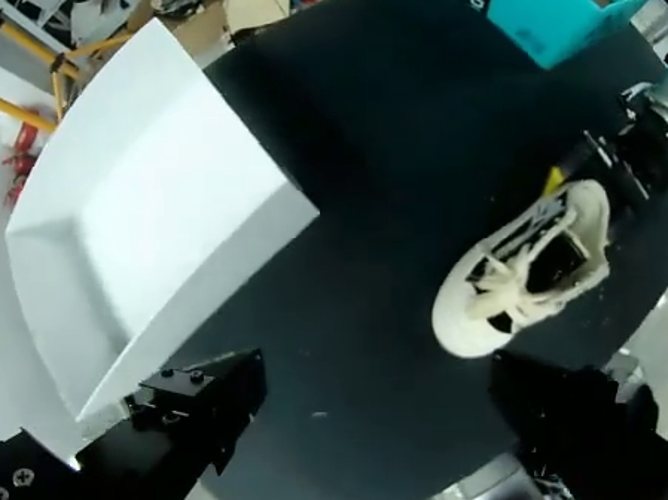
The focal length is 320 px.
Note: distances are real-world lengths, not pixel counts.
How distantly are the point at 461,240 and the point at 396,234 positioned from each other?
0.076 metres

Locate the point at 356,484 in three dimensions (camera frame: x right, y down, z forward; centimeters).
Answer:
(1.8, 31.2, 33.4)

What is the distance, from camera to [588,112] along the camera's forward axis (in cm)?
32.7

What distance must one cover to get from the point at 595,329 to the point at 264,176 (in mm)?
474

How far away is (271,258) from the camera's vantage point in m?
0.350

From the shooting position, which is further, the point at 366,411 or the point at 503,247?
the point at 366,411

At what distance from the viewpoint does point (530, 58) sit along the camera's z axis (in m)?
0.336

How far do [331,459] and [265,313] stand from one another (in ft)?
0.673

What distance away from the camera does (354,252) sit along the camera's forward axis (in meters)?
0.344

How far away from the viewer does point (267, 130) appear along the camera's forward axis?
0.358 meters

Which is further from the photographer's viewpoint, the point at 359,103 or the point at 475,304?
the point at 359,103

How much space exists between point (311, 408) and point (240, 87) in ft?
1.351

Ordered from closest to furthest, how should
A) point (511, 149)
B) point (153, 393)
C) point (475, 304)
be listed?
point (153, 393) → point (475, 304) → point (511, 149)

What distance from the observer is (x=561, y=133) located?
0.330m

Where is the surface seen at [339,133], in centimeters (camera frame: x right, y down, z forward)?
(0.5, -13.6, 35.1)

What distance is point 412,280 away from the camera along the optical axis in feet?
1.109

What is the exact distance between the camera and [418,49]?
34.9cm

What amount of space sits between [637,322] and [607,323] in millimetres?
81

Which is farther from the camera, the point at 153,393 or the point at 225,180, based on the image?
the point at 225,180

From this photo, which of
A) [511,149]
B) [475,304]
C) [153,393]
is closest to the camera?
[153,393]

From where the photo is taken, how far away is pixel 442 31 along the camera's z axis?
34.7 centimetres

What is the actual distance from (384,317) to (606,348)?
1.117 feet

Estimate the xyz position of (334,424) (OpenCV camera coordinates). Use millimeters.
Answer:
(-6, 210, 338)
